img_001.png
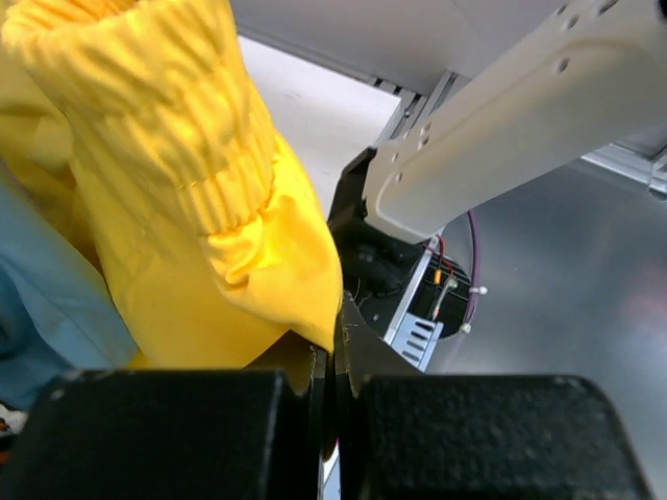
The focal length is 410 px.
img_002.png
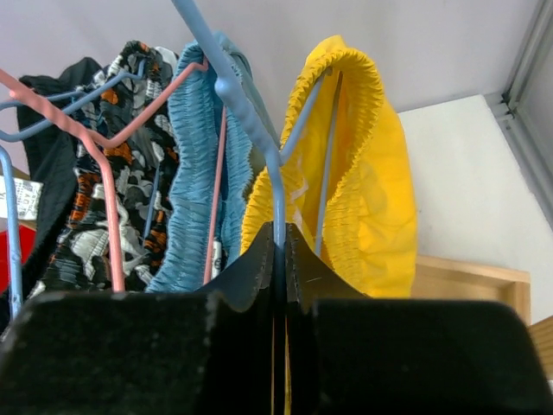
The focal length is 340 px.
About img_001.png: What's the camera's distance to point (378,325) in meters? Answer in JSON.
{"value_m": 0.392}
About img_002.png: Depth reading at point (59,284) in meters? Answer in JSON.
{"value_m": 0.206}
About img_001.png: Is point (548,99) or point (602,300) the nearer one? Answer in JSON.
{"value": "point (548,99)"}
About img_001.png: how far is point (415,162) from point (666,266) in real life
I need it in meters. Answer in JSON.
{"value_m": 0.374}
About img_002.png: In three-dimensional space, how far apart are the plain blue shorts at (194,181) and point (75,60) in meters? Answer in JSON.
{"value_m": 0.445}
